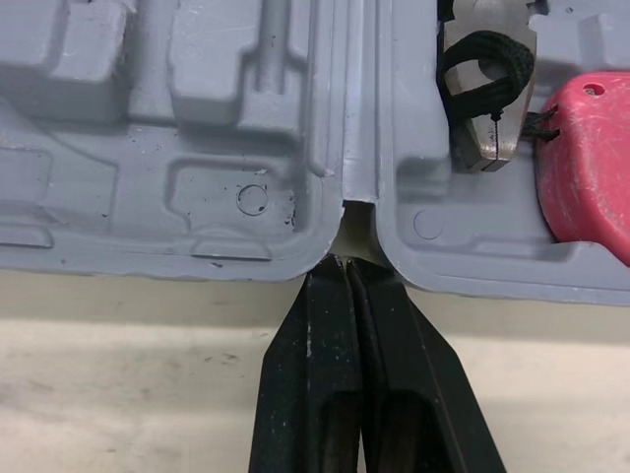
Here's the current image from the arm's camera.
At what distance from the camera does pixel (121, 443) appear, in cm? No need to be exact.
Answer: 9 cm
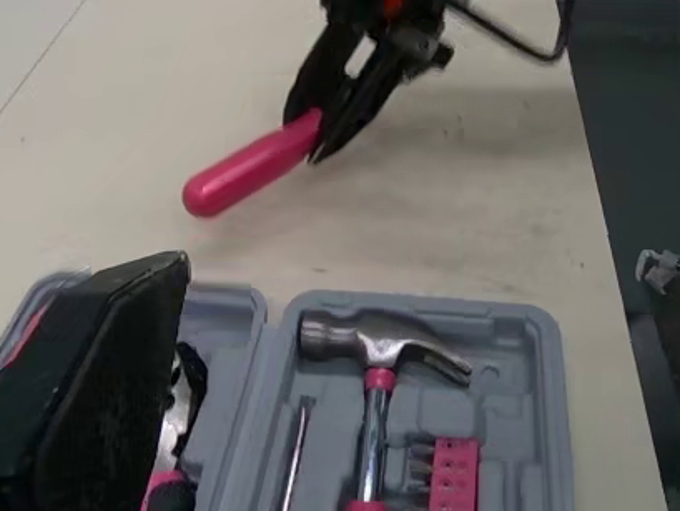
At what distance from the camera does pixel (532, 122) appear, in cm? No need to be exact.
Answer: 38 cm
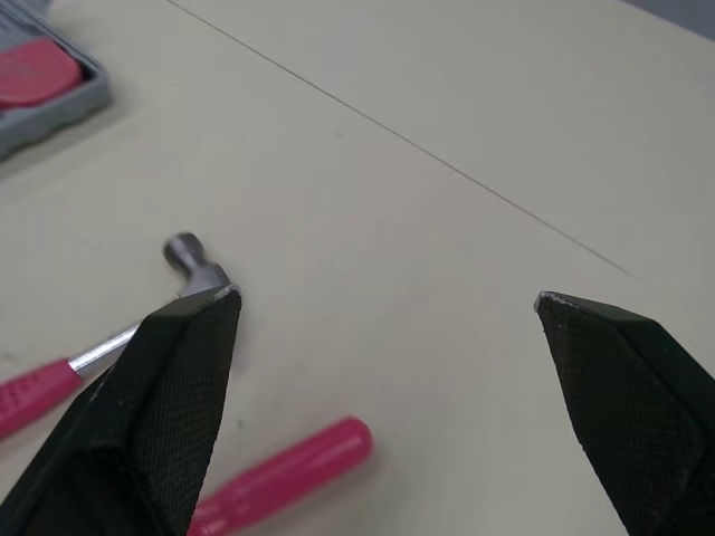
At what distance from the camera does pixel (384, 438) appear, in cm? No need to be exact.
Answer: 20 cm
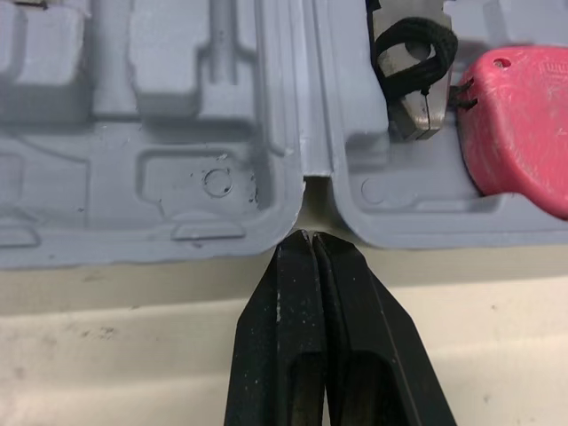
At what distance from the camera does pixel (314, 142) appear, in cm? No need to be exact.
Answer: 9 cm
